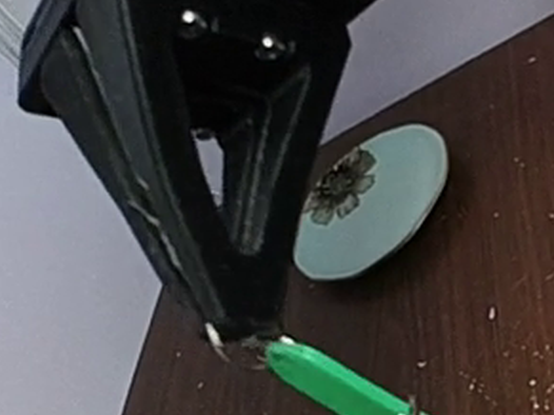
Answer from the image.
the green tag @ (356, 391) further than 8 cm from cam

yep

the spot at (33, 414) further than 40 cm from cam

yep

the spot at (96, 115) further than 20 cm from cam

nope

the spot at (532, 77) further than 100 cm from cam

nope

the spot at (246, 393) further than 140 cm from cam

nope

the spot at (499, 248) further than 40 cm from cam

yep

